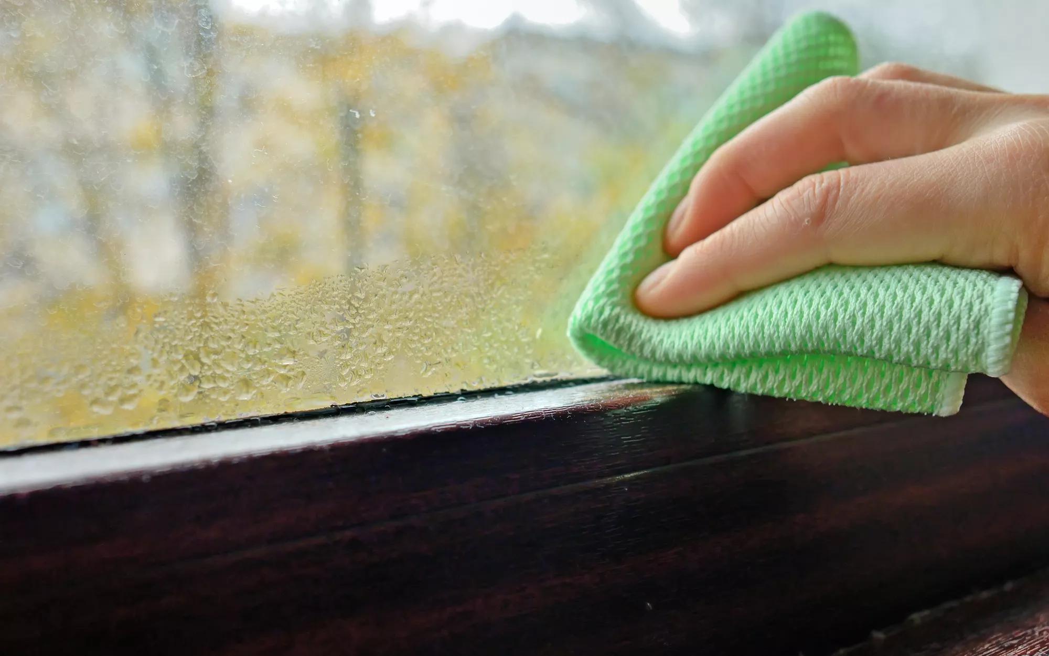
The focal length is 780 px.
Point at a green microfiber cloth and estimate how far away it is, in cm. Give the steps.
Location: (811, 308)
Edge pixels: (634, 211), (999, 374)
Span in pixels = √((999 - 634)² + (374 - 211)²) = 400 px
True span ≈ 9.5 cm
Distance from the camera = focal length · true span / span in pixels = 780 · 9.5 / 400 = 18.5 cm
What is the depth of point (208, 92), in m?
0.177
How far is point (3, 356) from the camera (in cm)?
15.9
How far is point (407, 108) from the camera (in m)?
0.202
